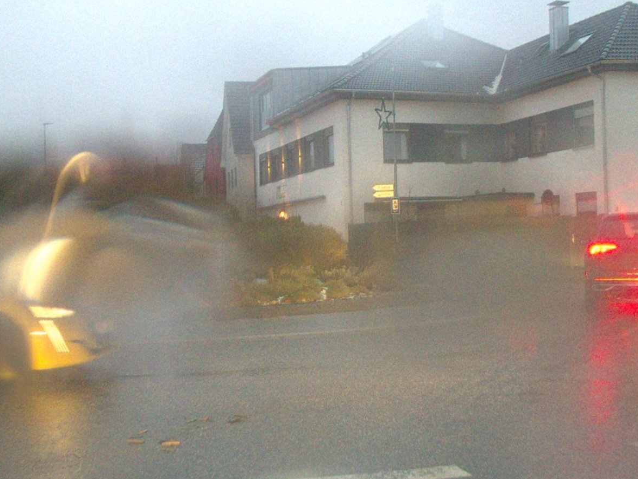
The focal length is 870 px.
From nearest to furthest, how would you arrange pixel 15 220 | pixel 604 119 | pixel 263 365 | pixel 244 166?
pixel 263 365 → pixel 15 220 → pixel 604 119 → pixel 244 166

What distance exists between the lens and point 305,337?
11.3m

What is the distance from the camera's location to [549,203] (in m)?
37.0

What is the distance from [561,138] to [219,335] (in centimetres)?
2735

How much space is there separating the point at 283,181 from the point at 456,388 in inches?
1546

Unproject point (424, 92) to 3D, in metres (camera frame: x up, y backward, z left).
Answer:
(6.33, -39.12, -4.75)

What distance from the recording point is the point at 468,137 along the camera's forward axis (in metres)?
40.5

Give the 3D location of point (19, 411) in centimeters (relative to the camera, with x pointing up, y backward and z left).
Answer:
(-151, -810, 277)

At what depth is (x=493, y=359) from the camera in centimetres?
949

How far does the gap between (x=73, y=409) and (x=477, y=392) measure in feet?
11.4

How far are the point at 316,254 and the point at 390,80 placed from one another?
22.1 metres

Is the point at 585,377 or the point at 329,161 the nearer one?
the point at 585,377

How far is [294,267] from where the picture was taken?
50.3 feet

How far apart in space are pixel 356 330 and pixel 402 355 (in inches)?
74.8

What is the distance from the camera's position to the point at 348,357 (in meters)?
9.85

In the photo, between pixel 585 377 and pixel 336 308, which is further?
pixel 336 308

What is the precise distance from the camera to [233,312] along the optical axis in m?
13.5

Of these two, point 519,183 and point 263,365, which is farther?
point 519,183

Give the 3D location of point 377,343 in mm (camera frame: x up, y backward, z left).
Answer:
(-1232, -10866, -731)

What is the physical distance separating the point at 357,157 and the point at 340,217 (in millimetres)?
2651

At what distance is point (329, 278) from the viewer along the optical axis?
1716 centimetres

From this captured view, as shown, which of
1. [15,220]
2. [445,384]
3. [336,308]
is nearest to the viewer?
[445,384]

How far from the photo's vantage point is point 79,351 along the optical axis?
28.6 feet
